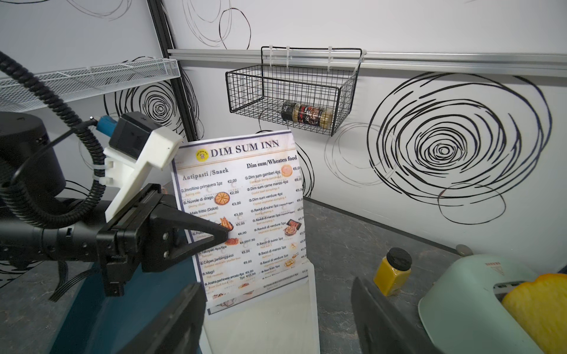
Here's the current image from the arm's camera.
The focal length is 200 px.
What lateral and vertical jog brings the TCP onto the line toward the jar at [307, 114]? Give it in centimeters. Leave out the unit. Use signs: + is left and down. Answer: (-6, -1)
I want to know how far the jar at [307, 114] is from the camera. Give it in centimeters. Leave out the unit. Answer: 41
